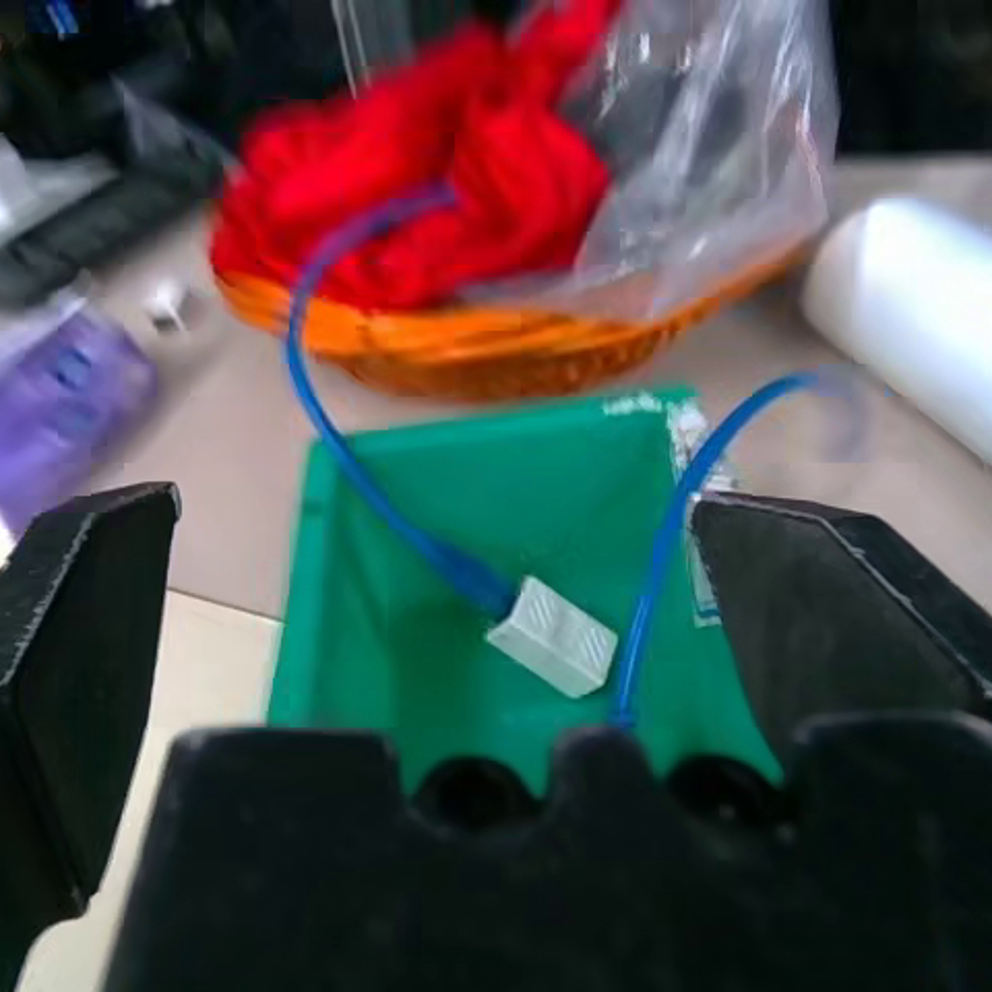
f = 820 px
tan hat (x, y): not in this picture
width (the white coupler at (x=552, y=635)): 2.3 centimeters
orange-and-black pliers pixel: can't see any orange-and-black pliers
